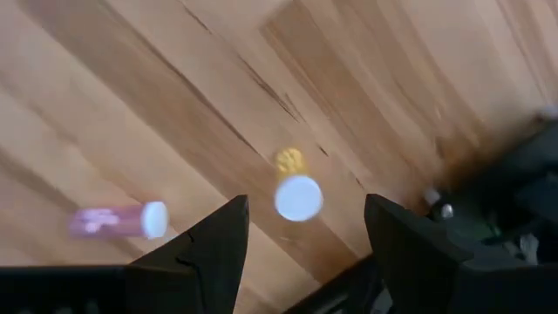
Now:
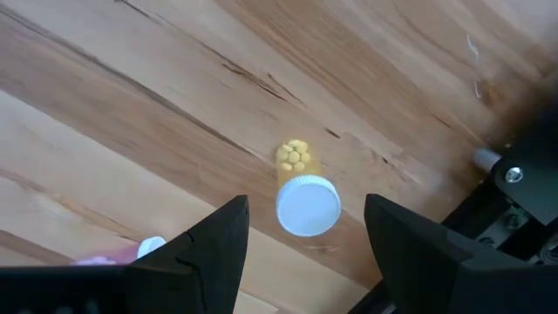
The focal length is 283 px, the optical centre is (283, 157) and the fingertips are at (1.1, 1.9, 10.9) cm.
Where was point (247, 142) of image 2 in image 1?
[256, 142]
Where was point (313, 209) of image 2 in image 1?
[302, 201]
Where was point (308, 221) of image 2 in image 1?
[296, 208]
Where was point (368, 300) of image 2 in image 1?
[320, 294]
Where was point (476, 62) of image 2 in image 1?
[438, 122]
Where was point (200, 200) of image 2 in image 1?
[205, 180]
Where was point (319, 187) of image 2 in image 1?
[311, 186]
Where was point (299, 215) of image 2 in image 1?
[291, 203]
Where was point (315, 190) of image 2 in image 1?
[307, 187]
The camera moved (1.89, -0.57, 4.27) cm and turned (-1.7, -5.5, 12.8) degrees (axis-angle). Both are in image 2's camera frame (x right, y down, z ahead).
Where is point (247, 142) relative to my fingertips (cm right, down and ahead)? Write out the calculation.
Match in image 1: (256, 142)
Lens distortion: small
With the camera's turn undone = (256, 142) rotated by (1.7, 5.5, -12.8) degrees = (279, 137)
Parallax in x = 279 - 247 = 32 px
Pixels from centre = 279 - 283 = -4 px
Depth = (focal length × move right - pixels from centre × move ahead) / parallax = (283 × 1.89 - (-4) × 4.27) / 32 = (534.87 - (-17.08)) / 32 = 551.95 / 32 = 17.2 cm
Right of the camera = (x - centre x) × depth / focal length = (247 - 283) × 17.2 / 283 = -2.2 cm
Down from the camera = (y - centre y) × depth / focal length = (142 - 157) × 17.2 / 283 = -0.9 cm
From the fingertips = (right, down, depth) - fingertips = (-2.2, -0.9, 17.2) - (1.1, 1.9, 10.9) = (-3.3, -2.8, 6.3) cm
Between the fingers? no
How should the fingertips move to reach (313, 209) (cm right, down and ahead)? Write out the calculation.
Match in image 1: (302, 201)
Lens distortion: small
With the camera's turn undone = (302, 201) rotated by (1.7, 5.5, -12.8) degrees = (338, 185)
Parallax in x = 338 - 313 = 25 px
Pixels from centre = 338 - 283 = 55 px
Depth = (focal length × move right - pixels from centre × move ahead) / parallax = (283 × 1.89 - 55 × 4.27) / 25 = (534.87 - 234.85) / 25 = 300.02 / 25 = 12.0 cm
Right of the camera = (x - centre x) × depth / focal length = (313 - 283) × 12.0 / 283 = 1.3 cm
Down from the camera = (y - centre y) × depth / focal length = (209 - 157) × 12.0 / 283 = 2.2 cm
From the fingertips = (right, down, depth) - fingertips = (1.3, 2.2, 12.0) - (1.1, 1.9, 10.9) = (0.2, 0.3, 1.1) cm
Between the fingers? maybe
